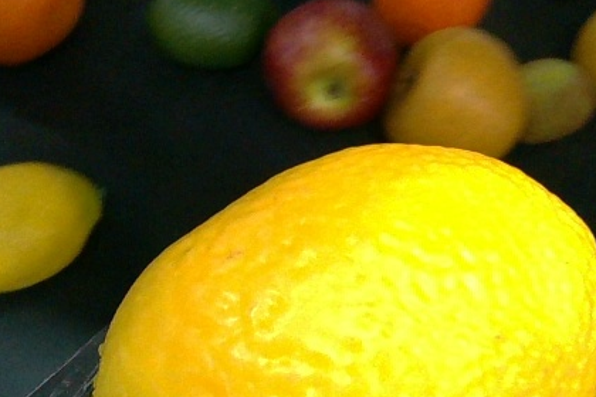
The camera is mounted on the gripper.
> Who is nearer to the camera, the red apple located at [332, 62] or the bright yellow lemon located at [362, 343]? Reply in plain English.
Between the red apple located at [332, 62] and the bright yellow lemon located at [362, 343], the lens is nearest to the bright yellow lemon.
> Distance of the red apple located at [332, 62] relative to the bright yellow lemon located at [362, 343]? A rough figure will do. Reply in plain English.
distance from the bright yellow lemon located at [362, 343] to the red apple located at [332, 62] is roughly 27 cm
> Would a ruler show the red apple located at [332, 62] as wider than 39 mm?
yes
